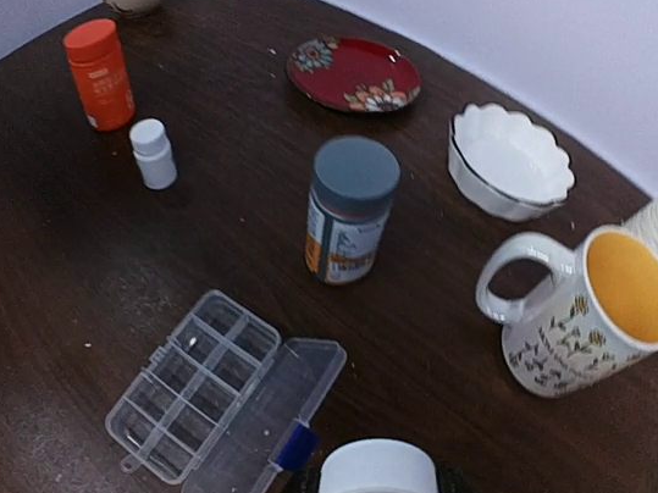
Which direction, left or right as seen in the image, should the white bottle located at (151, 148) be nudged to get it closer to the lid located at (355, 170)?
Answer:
right
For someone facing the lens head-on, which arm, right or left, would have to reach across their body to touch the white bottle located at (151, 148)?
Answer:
left
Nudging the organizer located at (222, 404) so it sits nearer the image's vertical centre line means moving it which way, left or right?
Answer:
right
